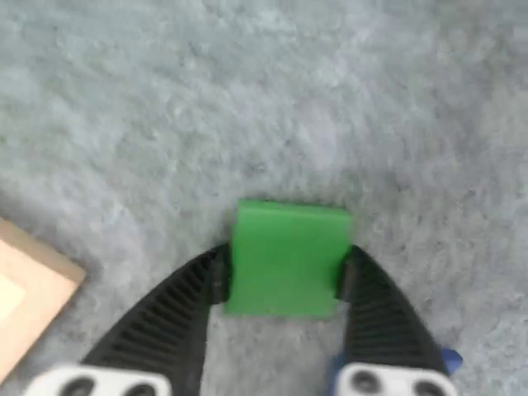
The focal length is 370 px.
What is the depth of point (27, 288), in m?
0.10
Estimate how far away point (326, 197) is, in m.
0.11
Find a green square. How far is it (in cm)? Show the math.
Position in the image: (289, 247)
Opposite edges: (231, 256), (339, 266)
Size in pixels = sqrt((339 - 231)^2 + (266 - 256)^2) = 108 px
Physical size: about 3.2 cm
Depth = focal length * physical size / size in pixels = 370 * 3.2 / 108 = 11.0 cm
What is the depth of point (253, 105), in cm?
10.3
